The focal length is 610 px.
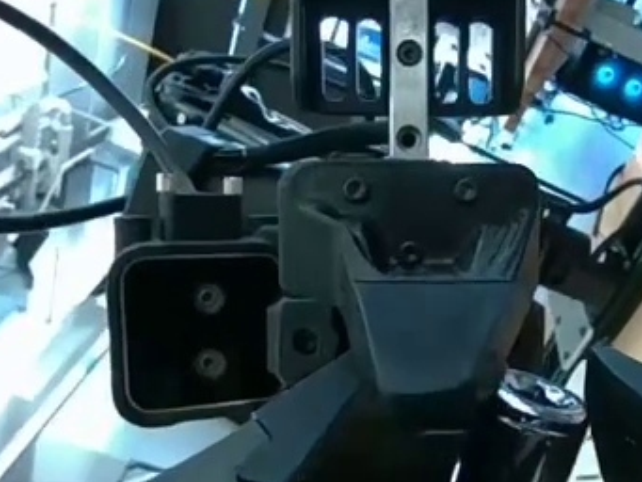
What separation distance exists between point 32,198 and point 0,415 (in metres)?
1.32

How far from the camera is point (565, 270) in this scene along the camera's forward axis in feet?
1.58

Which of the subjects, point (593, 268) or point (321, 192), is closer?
point (321, 192)

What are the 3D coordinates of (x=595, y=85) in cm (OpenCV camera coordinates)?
(95.2, -54.4, 200.7)

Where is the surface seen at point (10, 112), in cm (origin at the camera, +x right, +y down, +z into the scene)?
(-158.8, -66.7, 353.7)

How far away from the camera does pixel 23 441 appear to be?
398.2 cm

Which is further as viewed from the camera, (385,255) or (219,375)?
(219,375)

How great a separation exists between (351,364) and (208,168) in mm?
157

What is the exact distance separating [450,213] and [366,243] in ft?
0.07

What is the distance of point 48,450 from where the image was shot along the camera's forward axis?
4.13 metres

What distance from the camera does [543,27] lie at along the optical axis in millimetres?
1767

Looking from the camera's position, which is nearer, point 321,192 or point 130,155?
point 321,192

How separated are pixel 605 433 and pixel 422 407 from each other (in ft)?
0.11

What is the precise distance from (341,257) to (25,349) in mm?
4304

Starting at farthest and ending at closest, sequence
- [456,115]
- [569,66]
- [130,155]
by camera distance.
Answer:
[130,155] > [569,66] > [456,115]

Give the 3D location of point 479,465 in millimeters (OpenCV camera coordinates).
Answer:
(23, 33, 86)

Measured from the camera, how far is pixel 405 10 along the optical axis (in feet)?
0.51

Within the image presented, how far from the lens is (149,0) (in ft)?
14.85

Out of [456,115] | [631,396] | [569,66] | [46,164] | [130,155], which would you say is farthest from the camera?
[130,155]

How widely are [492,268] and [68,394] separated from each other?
4.60m

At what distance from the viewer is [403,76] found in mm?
154

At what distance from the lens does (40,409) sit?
4.15m

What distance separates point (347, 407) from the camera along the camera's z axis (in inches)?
3.12
